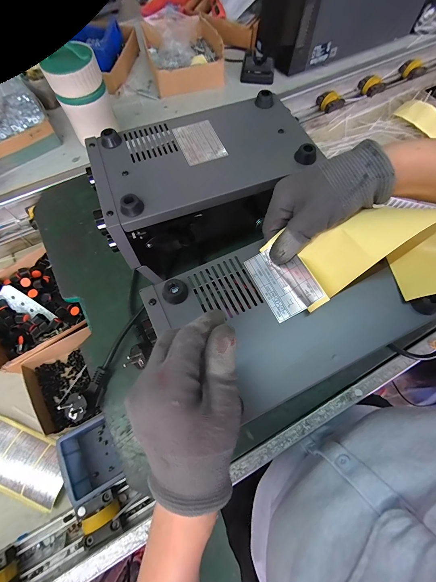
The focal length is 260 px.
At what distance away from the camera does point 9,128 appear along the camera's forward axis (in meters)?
0.519

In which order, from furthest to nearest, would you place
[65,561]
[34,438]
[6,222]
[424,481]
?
[6,222], [34,438], [65,561], [424,481]

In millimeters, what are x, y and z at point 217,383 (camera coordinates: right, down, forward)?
(0, 61, 171)

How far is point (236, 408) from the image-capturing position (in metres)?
0.173

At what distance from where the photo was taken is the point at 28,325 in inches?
19.38

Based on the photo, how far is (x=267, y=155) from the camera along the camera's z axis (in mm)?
404

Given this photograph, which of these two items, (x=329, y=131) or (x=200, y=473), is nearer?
(x=200, y=473)

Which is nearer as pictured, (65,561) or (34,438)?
(65,561)

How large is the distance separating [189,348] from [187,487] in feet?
0.272

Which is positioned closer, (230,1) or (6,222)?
(6,222)

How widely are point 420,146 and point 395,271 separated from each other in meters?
0.117

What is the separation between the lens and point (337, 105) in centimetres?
71.0

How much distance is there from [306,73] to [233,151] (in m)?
0.534

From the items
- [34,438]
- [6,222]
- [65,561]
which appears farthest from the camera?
[6,222]

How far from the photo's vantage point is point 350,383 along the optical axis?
39.9 cm

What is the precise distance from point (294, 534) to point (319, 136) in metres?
0.854

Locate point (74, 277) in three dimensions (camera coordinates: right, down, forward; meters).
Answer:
(-0.252, -0.023, 0.457)

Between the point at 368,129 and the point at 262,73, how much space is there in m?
0.335

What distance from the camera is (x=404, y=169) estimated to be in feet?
0.691

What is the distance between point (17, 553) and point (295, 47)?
1091 millimetres

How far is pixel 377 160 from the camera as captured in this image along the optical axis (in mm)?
203

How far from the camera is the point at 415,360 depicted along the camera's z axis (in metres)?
0.403

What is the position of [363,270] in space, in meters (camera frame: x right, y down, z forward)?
(0.129, -0.018, 0.231)
